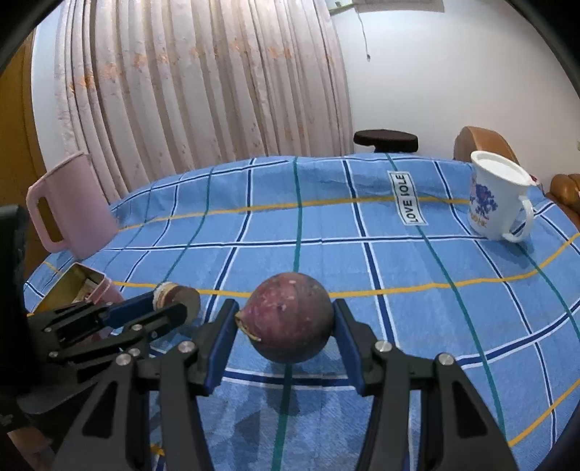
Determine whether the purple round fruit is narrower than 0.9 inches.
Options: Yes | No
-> No
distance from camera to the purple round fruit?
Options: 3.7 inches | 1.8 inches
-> 3.7 inches
